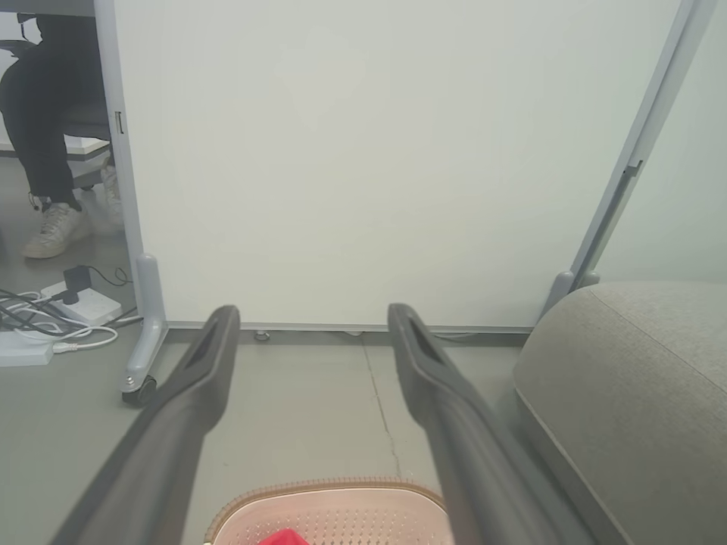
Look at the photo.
**Question:** distance from camera to the spot at pixel [630, 434]? Tell me briefly.
**Answer:** The spot at pixel [630, 434] appears at a camera distance of 49.1 cm.

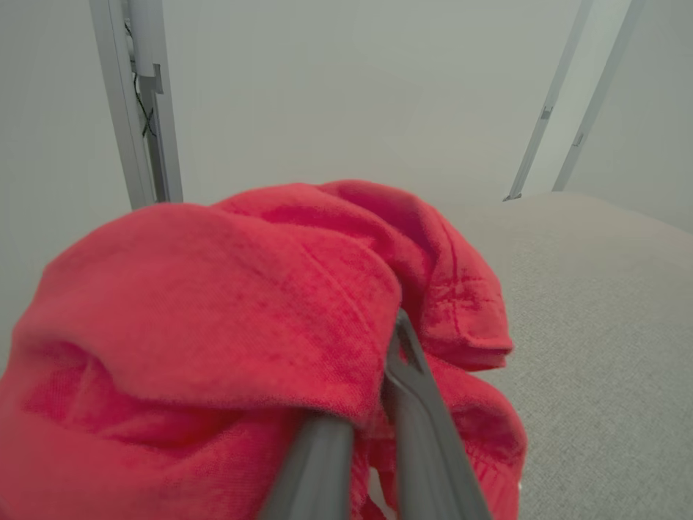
**Question:** distance from camera to the spot at pixel [572, 107]? Tell me briefly.
**Answer:** The spot at pixel [572, 107] appears at a camera distance of 91.2 cm.

